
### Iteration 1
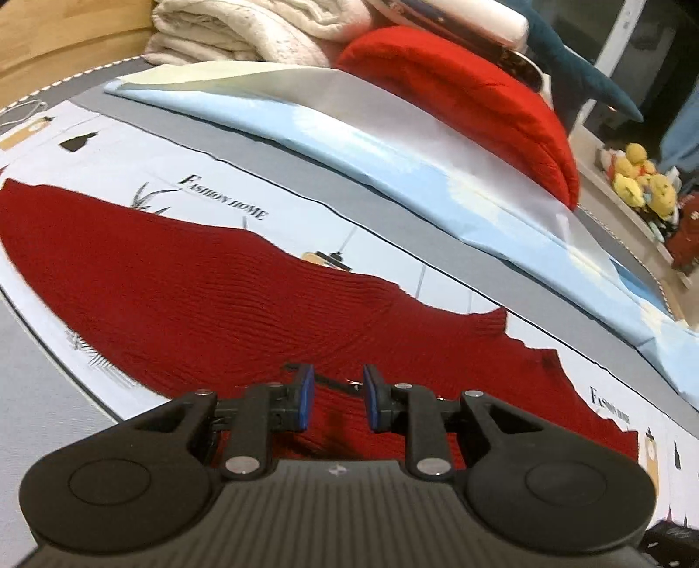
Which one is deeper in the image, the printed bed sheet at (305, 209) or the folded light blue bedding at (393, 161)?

The more distant is the folded light blue bedding.


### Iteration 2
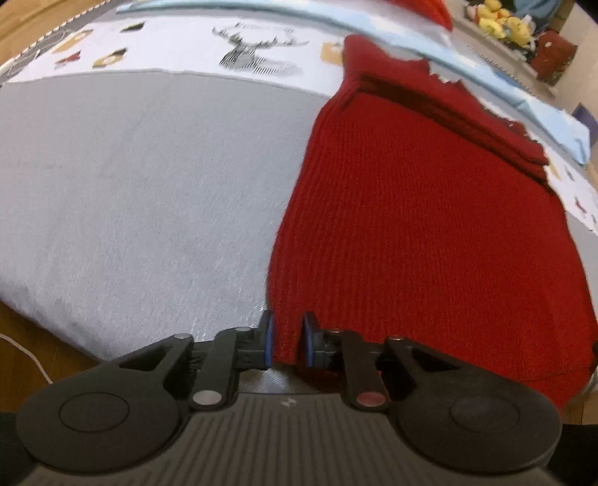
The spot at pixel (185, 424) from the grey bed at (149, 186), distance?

They're about 221 millimeters apart.

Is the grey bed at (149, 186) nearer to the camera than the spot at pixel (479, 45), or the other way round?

It looks like the grey bed at (149, 186) is nearer.

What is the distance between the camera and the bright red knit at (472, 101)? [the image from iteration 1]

Its depth is about 481 millimeters.

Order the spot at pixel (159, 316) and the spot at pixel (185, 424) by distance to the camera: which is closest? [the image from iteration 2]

The closer one is the spot at pixel (185, 424).

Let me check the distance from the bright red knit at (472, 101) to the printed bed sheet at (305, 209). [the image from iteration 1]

It comes to 381 millimeters.

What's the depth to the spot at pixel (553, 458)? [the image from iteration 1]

The depth is 54 millimeters.

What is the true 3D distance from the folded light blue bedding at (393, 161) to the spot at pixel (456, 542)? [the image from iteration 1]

Around 551 millimeters, point to point.

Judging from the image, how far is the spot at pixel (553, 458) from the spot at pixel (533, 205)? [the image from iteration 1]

About 642 millimeters apart.

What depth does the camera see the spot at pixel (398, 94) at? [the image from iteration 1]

Estimated at 524 millimeters.

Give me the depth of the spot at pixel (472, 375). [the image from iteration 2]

Maybe 61 millimeters.

